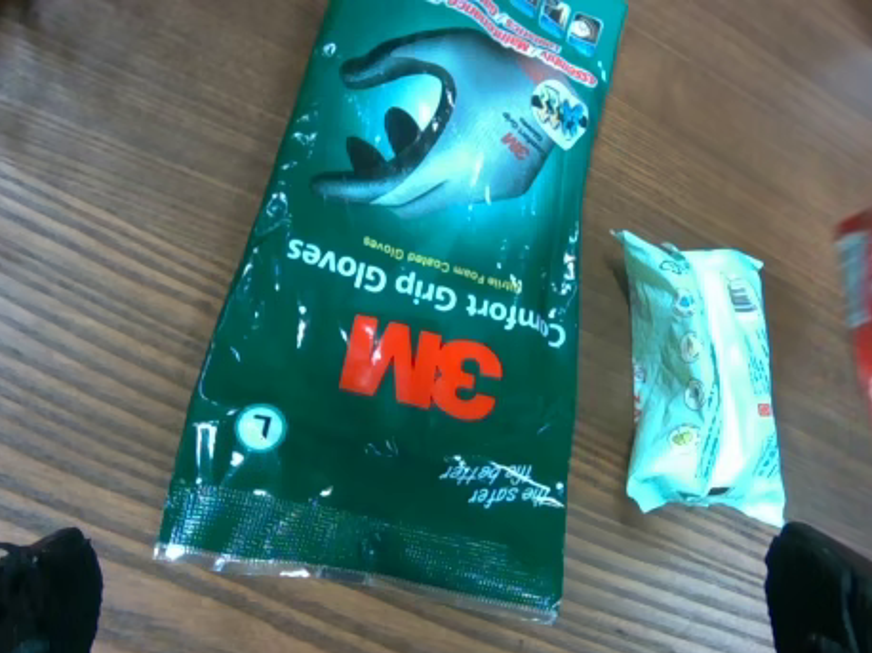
Q1. How far away along the pointing direction is the green glove pack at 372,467 from the gripper fingertips?
A1. 101 mm

Q2. How far away along the pointing direction is the pale green packet at 705,450 from the gripper fingertips?
A2. 130 mm

Q3. sideways move needed to align with the green glove pack?
A3. left 25 mm

Q4. how far left-right is the pale green packet at 705,450 relative to the hand
A4. right 103 mm

